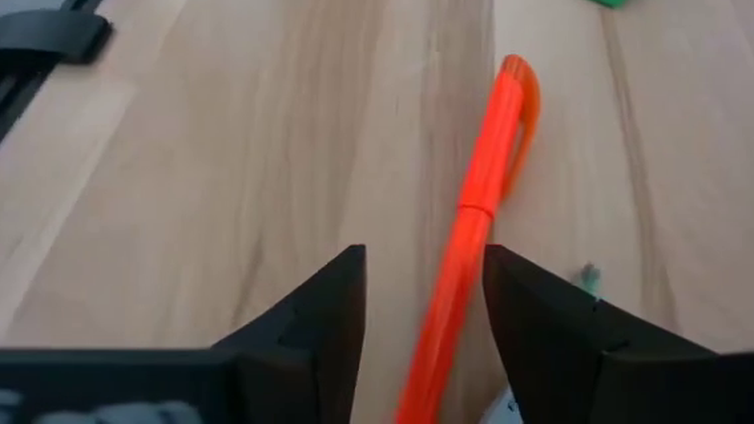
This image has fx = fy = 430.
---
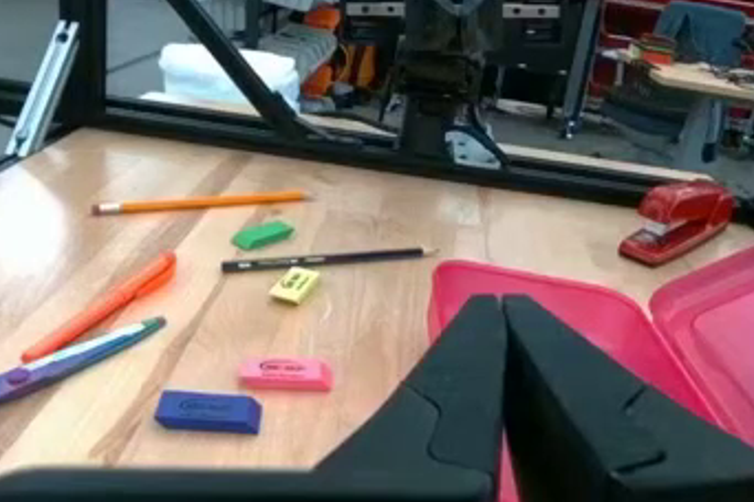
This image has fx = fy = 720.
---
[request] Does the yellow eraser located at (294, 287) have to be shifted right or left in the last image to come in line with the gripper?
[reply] right
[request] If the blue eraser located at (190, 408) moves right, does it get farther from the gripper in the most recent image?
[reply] No.
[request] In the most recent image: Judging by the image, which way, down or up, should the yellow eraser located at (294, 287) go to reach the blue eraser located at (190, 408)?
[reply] down
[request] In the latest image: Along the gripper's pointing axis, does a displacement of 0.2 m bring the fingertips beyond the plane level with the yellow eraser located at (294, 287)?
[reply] No.
